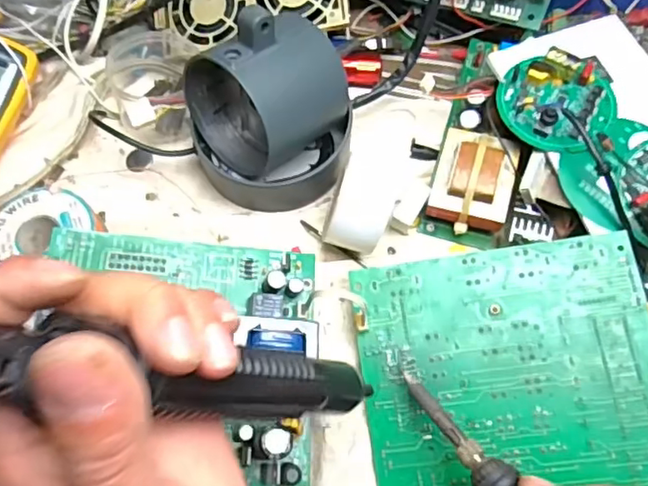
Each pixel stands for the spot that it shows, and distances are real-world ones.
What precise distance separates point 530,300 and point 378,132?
157 mm

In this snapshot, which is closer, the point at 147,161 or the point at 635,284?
the point at 635,284

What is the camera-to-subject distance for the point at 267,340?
32.5 cm

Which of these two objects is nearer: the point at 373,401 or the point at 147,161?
the point at 373,401

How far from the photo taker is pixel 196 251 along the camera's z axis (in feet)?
1.20

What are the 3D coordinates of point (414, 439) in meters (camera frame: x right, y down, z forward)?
(0.050, 0.109, 0.339)

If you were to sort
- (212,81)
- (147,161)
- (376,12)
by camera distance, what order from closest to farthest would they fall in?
(212,81) < (147,161) < (376,12)

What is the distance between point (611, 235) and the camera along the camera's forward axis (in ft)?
1.15

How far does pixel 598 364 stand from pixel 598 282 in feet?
0.15

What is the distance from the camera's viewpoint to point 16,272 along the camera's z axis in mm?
170

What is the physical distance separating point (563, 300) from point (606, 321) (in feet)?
0.08

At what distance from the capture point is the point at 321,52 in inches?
14.00

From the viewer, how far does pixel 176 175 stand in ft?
1.37

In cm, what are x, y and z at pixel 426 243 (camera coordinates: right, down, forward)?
(6.8, 0.0, 40.4)

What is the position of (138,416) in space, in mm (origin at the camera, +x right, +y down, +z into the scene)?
(-45, 42, 144)

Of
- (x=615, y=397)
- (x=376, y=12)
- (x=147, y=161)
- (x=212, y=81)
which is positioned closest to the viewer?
(x=615, y=397)

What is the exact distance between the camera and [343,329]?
375 millimetres

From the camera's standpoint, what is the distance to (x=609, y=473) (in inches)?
12.68

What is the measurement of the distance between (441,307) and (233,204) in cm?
15.5

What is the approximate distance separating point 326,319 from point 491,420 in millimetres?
110

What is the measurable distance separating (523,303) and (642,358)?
0.216 feet

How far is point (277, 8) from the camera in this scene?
41.8 cm

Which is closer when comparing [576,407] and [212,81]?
[576,407]
